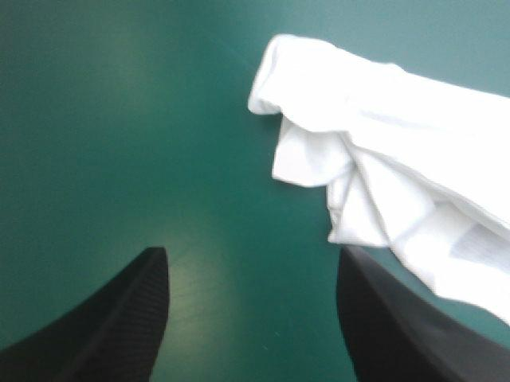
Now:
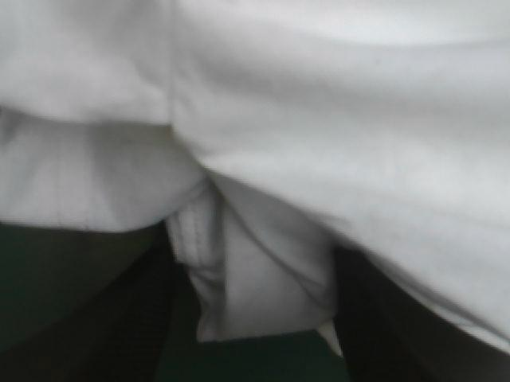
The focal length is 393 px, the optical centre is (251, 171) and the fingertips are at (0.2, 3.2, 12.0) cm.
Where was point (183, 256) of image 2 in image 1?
[331, 202]
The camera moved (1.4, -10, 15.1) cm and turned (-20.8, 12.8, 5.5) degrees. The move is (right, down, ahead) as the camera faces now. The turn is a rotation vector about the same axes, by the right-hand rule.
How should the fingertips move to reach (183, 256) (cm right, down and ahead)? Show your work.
In image 1: (331, 202)
Lens distortion: small
Without the rotation = (331, 202) rotated by (20.8, -12.8, -5.5) degrees = (238, 53)
Shift in y = 53 − 256 = -203 px
Pixels from centre = 53 − 171 = -118 px
Depth = (focal length × move down − pixels from centre × move ahead) ÷ shift = (393 × (-10) − (-118) × 15.1) ÷ (-203) = (-3930 − (-1781.8)) ÷ (-203) = -2148.2 ÷ (-203) = 10.6 cm
Right of the camera = (x − centre x) × depth ÷ focal length = (183 − 251) × 10.6 ÷ 393 = -1.8 cm
Down from the camera = (y − centre y) × depth ÷ focal length = (256 − 171) × 10.6 ÷ 393 = 2.3 cm
From the fingertips = (right, down, depth) − fingertips = (-1.8, 2.3, 10.6) − (0.2, 3.2, 12.0) = (-2.0, -0.9, -1.4) cm
If I closed now, would that point be between the fingertips? maybe
